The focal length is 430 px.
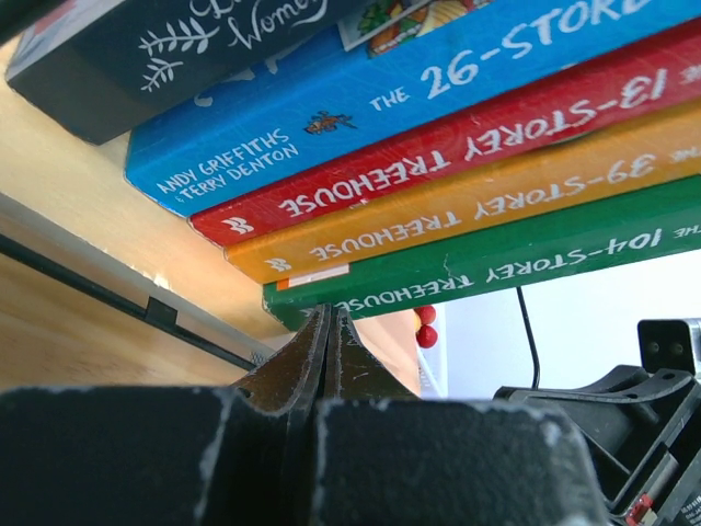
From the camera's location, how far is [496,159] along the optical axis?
0.099m

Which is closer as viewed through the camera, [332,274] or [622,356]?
[332,274]

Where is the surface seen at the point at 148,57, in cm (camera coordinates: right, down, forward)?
(-3.5, -3.7, 7.5)

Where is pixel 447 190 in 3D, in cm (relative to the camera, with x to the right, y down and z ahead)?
(2.4, -1.9, 10.5)

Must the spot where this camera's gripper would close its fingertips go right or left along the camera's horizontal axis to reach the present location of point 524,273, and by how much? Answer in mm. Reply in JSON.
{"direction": "right", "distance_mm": 57}

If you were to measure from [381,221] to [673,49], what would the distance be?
0.225 feet

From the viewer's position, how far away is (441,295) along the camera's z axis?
0.442 feet

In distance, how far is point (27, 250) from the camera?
0.090m

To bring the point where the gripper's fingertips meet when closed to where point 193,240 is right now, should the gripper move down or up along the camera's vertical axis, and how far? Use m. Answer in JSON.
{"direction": "up", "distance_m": 0.025}

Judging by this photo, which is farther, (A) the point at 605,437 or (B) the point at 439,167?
(A) the point at 605,437

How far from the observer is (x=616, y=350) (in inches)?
28.93

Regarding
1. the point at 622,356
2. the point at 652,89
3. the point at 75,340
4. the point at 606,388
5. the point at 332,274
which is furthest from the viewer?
the point at 622,356

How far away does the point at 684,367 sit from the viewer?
0.961ft

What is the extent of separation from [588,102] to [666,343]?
0.974 feet

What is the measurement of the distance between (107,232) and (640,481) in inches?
11.28

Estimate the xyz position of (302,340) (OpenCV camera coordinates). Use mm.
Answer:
(-12, 19, 109)

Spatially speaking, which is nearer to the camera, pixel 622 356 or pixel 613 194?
pixel 613 194

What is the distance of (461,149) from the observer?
96 mm

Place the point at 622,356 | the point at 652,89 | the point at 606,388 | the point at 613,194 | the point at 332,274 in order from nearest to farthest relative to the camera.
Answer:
the point at 652,89 < the point at 613,194 < the point at 332,274 < the point at 606,388 < the point at 622,356

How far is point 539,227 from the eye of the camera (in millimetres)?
113

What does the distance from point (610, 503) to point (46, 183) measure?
11.58 inches

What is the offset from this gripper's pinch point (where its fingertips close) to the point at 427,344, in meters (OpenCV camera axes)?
(0.127, 0.104, 0.512)

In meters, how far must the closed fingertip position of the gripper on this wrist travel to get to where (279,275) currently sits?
0.024

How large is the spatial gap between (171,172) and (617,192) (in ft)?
0.357

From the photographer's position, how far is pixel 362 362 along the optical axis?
9.5 cm

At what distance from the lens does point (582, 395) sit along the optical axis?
0.257 m

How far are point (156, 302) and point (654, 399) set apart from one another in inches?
11.21
